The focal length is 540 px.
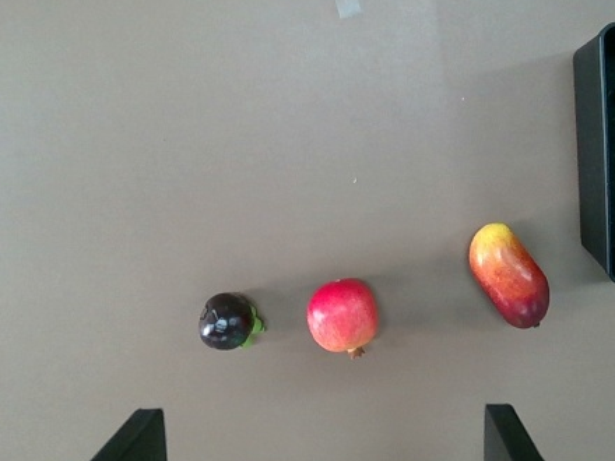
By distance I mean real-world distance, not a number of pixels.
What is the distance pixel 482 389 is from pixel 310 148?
1.133 ft

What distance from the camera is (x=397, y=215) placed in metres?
0.601

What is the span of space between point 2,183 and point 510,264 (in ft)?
1.911

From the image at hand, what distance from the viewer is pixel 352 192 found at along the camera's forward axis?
1.977 feet

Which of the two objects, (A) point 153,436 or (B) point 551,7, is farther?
(B) point 551,7

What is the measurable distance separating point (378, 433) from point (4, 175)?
0.533 m

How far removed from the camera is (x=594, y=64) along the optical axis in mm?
471

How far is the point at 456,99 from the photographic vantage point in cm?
56.7

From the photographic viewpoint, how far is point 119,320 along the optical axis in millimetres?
675

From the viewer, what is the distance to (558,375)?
2.006 feet

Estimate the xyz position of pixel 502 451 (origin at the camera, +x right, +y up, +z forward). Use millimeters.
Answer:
(47, -53, 126)

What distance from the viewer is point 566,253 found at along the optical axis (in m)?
0.583

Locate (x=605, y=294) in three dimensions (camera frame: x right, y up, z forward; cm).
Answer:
(33.9, -7.3, 58.6)

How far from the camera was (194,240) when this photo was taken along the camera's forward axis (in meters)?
0.640

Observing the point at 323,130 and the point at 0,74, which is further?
the point at 0,74

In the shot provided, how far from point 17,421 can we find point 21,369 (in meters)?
0.071

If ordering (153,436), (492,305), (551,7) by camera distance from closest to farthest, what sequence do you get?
(153,436), (551,7), (492,305)

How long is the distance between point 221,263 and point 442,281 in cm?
25.5

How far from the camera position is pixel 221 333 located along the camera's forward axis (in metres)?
0.599

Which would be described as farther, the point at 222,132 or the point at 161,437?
the point at 222,132

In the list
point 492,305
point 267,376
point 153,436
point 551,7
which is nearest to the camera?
point 153,436

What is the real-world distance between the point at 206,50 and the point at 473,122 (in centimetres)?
30.0

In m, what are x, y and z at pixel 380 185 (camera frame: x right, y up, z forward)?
(0.082, 0.051, 0.597)
